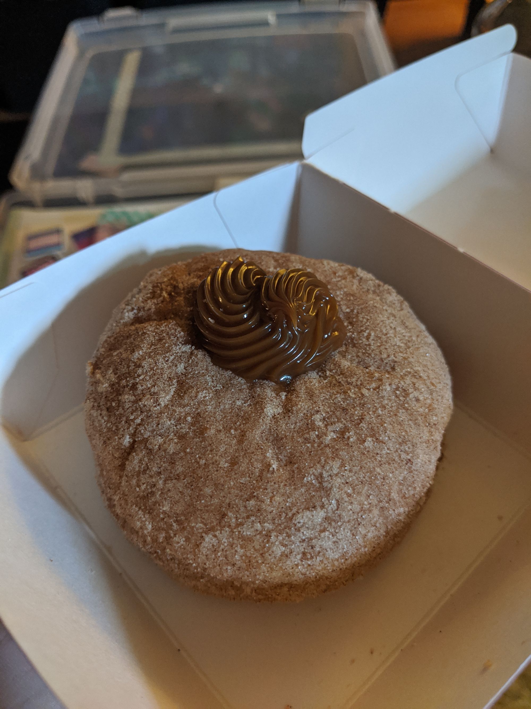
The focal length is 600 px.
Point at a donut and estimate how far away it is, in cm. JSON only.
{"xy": [266, 422], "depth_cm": 14.5}
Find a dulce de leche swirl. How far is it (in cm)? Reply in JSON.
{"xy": [266, 320], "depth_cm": 15.1}
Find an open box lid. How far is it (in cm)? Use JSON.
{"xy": [415, 122], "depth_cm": 21.5}
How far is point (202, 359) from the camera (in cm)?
15.5
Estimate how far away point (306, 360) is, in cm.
15.3
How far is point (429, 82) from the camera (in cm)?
21.2
